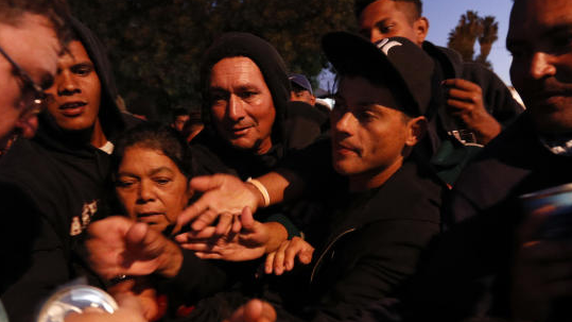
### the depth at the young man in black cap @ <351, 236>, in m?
0.855 metres

